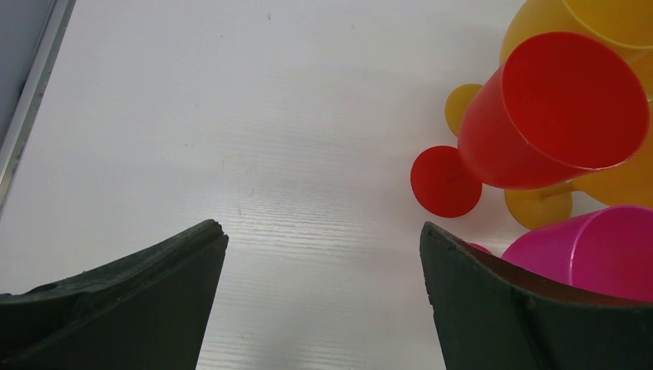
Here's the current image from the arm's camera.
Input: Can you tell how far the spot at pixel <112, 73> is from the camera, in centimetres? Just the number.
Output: 32.4
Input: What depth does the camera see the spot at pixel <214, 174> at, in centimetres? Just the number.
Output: 31.2
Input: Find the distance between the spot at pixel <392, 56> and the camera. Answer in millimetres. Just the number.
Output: 364
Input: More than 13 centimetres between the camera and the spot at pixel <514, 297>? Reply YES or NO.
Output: NO
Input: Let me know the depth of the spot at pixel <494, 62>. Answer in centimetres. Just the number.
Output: 37.8
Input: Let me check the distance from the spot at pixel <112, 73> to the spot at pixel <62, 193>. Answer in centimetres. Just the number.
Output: 12.4
